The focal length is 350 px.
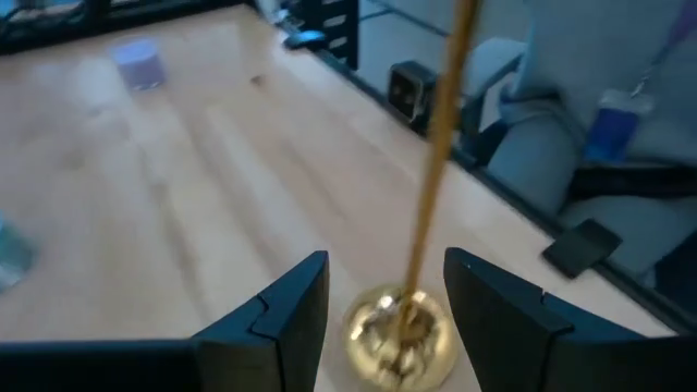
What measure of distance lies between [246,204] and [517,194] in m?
0.222

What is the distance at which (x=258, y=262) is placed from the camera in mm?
247

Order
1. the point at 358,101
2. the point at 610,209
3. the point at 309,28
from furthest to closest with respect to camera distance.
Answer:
the point at 309,28 > the point at 610,209 > the point at 358,101

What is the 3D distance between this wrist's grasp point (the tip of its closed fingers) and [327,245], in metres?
0.150

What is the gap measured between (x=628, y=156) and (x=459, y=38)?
26.95 inches

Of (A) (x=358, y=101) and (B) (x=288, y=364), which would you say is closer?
(B) (x=288, y=364)

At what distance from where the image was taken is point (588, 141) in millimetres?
628

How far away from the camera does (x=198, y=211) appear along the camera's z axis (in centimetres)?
28.0

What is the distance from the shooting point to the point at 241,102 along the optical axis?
0.388 m

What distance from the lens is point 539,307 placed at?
0.221ft

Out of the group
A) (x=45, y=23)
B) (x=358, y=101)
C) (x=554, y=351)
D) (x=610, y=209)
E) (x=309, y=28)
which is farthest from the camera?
(x=309, y=28)

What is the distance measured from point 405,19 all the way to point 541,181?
2407 mm

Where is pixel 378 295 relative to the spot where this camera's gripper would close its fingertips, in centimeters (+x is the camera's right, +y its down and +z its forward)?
(0.7, 4.3, 11.7)

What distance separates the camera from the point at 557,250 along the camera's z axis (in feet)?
0.798

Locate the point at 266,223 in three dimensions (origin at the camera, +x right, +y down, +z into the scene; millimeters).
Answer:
(-66, 18, 271)

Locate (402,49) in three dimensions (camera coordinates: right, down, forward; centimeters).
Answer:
(32.9, -97.2, 227.2)

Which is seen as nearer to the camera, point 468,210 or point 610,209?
point 468,210

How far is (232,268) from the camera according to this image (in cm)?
24.4

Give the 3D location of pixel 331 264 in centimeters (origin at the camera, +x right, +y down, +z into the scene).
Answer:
(-1.4, 4.5, 24.6)

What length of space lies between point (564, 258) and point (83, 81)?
54.2 centimetres

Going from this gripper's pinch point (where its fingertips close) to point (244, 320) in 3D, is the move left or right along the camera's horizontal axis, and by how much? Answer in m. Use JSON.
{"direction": "left", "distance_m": 0.030}

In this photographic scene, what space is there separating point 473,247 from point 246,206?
0.177 meters

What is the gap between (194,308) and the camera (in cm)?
22.4

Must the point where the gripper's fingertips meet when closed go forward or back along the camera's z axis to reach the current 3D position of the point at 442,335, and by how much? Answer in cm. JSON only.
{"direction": "forward", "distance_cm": 8.5}

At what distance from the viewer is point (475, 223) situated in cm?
26.9

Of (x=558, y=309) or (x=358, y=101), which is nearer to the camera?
(x=558, y=309)

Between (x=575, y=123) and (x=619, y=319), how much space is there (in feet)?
1.780
